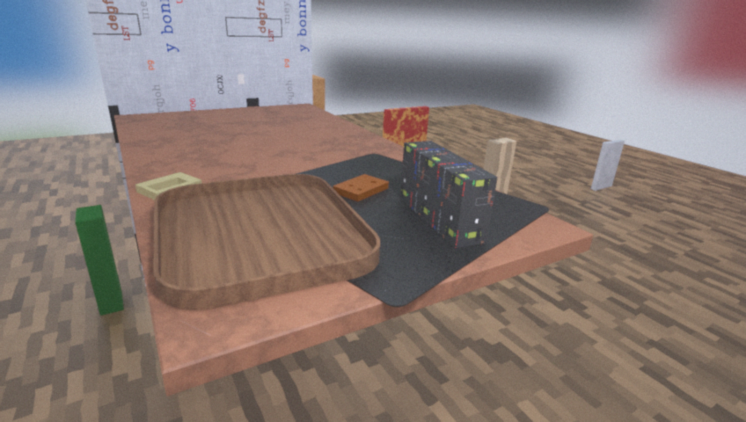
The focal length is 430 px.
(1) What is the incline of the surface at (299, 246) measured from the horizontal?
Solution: 0°.
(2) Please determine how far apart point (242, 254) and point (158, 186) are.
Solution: 10.7 inches.
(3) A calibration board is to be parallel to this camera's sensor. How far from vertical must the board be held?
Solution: 24°.
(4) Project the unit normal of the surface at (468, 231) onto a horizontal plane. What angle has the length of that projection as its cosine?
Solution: 0°.
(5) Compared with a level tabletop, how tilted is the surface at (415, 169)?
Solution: 90°.
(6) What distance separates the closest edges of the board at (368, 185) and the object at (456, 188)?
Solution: 1.6 inches.
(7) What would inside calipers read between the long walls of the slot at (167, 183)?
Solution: 1.1 inches.
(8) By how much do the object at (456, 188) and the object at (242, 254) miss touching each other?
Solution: 3.8 inches.
